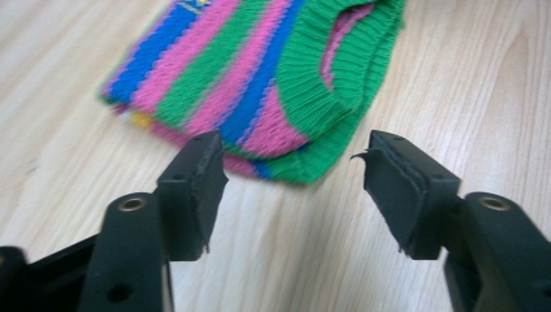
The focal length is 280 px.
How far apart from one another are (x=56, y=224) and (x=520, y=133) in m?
0.246

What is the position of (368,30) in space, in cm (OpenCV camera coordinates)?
(5.7, -7.5, 16.8)

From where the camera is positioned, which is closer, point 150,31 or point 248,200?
point 248,200

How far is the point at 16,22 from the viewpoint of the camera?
0.717ft

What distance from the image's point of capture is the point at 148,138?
0.537 feet

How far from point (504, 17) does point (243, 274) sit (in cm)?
21.2

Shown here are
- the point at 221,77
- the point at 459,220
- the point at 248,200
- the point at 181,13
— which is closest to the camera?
the point at 459,220

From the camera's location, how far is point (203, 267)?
0.133m

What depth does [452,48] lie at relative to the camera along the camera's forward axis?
165 mm

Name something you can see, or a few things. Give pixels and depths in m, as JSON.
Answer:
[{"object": "garment", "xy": [260, 72], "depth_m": 0.160}]

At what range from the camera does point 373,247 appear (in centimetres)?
12.8

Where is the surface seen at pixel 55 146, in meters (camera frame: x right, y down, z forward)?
(-0.133, -0.006, 0.169)

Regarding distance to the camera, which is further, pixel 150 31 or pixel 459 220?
pixel 150 31

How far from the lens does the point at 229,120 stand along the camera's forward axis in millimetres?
152

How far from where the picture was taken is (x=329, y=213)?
0.447ft

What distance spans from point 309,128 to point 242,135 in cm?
3.5

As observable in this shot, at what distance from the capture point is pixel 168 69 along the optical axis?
16.9 cm

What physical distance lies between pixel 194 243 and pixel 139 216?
0.060 feet
